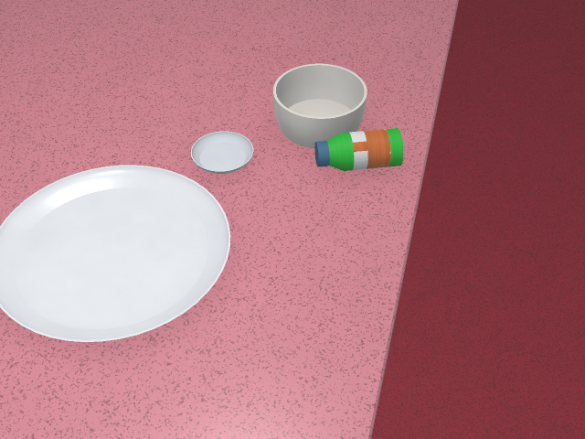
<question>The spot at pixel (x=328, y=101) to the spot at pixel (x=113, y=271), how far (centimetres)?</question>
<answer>37.9</answer>
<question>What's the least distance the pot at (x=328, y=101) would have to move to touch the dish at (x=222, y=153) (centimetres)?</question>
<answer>4.5</answer>
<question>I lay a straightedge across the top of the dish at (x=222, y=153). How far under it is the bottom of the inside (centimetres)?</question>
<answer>1.0</answer>
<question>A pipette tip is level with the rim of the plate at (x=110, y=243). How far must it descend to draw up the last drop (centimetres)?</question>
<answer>1.4</answer>
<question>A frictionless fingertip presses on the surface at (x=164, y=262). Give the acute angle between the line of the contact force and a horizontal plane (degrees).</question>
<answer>90</answer>
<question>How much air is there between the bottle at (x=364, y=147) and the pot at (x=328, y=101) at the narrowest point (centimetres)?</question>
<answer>0.9</answer>
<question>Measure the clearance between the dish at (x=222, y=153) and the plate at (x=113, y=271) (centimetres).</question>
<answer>2.7</answer>
